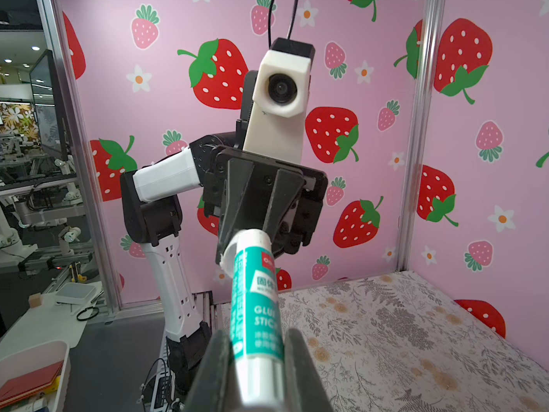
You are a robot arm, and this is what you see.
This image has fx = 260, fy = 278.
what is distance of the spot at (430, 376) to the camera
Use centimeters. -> Around 60.8 cm.
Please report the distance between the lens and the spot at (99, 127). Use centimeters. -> Its depth is about 65.0 cm.
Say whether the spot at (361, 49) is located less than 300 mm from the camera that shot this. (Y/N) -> N.
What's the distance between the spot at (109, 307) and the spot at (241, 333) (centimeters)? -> Somewhere around 87.4 cm.
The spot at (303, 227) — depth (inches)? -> The spot at (303, 227) sits about 9.4 in away.
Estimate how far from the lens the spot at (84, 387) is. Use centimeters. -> About 55.4 cm.
